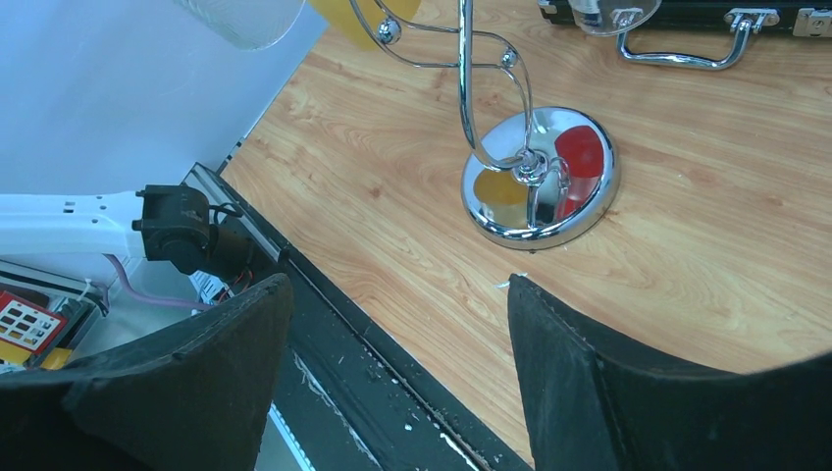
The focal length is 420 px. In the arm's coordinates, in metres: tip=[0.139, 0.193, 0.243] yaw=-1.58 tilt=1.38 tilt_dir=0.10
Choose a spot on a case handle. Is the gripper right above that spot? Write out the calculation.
Case handle: pixel (747, 19)
Spot straight below the gripper: (553, 373)
Gap right in the image ≈ 0.196 m
Gap up in the image ≈ 0.249 m
Image right, in the arm's axes = (cos(yaw), sin(yaw)) = (cos(-1.58), sin(-1.58)) = (-0.009, -1.000)
Image up, in the arm's axes = (-sin(yaw), cos(yaw)) = (1.000, -0.009)
Move = gap right × image right + gap up × image up = 0.196 × (-0.009, -1.000) + 0.249 × (1.000, -0.009) = (0.247, -0.198) m
New position = tip + move = (0.139, 0.193) + (0.247, -0.198) = (0.386, -0.005) m
Length of the move = √(0.247² + (-0.198)²) = 0.317 m
Lined up (within 0.02 m)? 0.317 ≥ 0.02, so no
